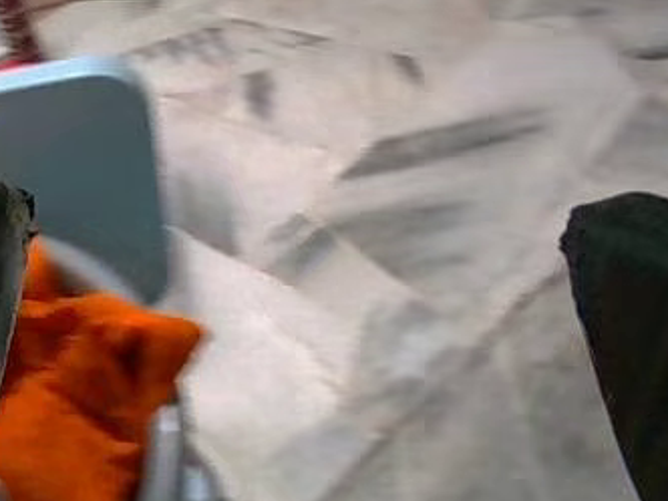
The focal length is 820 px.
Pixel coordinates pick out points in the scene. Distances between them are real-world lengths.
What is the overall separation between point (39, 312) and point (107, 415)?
6.1 cm

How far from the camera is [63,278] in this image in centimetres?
40.8

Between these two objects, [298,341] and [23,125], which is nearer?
[23,125]

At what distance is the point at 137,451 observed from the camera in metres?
0.332

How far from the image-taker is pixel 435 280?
1082 millimetres

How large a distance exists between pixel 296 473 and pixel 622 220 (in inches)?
33.86

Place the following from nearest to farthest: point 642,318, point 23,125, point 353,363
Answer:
1. point 642,318
2. point 23,125
3. point 353,363

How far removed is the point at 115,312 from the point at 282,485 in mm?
600

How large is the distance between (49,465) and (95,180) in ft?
0.626

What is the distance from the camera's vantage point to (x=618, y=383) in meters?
0.096

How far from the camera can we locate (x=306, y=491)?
0.905m

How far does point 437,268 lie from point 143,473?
79.8 centimetres

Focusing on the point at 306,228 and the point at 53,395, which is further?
the point at 306,228

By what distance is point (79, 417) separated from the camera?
1.113 feet

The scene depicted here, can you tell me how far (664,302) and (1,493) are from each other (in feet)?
0.977

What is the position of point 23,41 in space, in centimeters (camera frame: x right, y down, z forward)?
(-58.4, -39.1, 144.9)

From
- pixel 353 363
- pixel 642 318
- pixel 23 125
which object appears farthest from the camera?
pixel 353 363

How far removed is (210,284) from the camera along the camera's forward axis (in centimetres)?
111.0

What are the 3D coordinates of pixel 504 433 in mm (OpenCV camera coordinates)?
(180, 197, 934)

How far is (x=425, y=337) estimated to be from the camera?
102.7 cm

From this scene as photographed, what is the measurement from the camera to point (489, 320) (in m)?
1.035

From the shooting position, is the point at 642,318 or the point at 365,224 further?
the point at 365,224

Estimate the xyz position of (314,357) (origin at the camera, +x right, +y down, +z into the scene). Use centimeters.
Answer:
(-2.7, 13.0, 101.8)
